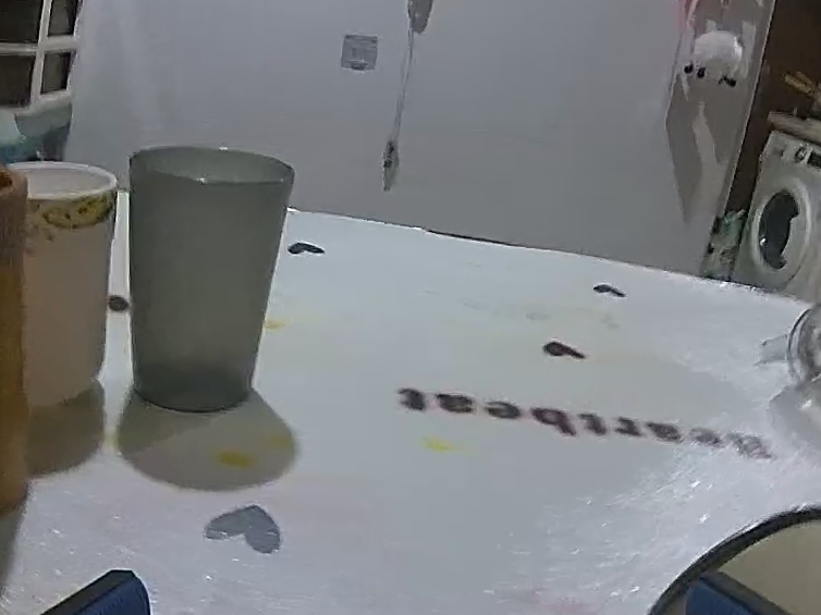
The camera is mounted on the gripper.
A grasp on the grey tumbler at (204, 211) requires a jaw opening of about 2.5 inches.
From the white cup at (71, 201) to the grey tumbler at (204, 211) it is 2.2 inches.
